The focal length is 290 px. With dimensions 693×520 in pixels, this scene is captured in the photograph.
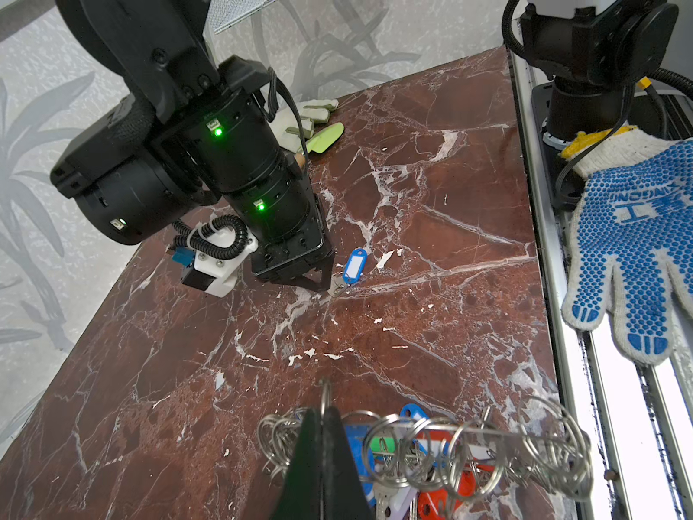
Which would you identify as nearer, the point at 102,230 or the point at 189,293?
the point at 102,230

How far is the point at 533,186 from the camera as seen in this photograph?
344 millimetres

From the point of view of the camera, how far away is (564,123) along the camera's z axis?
32.5 centimetres

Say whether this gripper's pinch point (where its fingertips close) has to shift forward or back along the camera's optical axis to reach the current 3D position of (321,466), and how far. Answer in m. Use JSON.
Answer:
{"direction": "back", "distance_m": 0.024}

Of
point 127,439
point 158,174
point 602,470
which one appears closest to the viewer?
point 158,174

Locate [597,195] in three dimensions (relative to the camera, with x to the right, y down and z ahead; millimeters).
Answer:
(232, -56, 292)

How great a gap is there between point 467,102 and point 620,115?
0.680ft

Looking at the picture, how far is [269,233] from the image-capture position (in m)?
0.23

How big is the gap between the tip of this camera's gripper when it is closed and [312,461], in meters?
0.02

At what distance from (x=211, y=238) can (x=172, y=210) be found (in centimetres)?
6.6

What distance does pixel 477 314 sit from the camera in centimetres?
28.7

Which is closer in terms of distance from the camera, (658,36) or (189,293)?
(658,36)

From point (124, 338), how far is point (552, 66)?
64.7 cm

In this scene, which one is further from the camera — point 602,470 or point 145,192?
point 602,470

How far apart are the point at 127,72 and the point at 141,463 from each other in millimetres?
384

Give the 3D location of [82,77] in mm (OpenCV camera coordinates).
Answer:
(-535, -346, 546)

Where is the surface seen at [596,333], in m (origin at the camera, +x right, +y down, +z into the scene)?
(0.195, 0.054, 0.247)

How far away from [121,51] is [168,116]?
0.03 meters

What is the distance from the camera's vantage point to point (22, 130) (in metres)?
0.47

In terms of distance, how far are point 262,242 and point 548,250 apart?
269 millimetres

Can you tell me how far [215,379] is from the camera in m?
0.35

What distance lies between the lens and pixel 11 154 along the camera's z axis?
452 mm

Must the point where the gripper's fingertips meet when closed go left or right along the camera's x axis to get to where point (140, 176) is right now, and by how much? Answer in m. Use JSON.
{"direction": "left", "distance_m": 0.119}

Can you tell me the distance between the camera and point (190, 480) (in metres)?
0.29

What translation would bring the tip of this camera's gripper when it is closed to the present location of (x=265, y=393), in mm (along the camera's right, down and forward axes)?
(-82, 87, 222)

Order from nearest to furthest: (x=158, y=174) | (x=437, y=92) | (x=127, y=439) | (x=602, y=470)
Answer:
(x=158, y=174) → (x=602, y=470) → (x=127, y=439) → (x=437, y=92)

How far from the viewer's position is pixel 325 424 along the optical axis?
8.4cm
